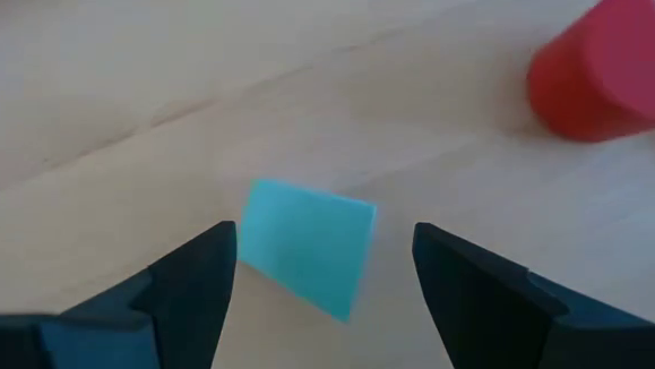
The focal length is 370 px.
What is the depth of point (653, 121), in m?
0.090
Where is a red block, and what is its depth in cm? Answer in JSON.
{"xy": [596, 78], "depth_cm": 9.2}
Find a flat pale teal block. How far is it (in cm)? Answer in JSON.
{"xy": [307, 248], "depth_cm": 10.6}
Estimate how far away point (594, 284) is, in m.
0.093
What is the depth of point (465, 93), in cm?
10.3
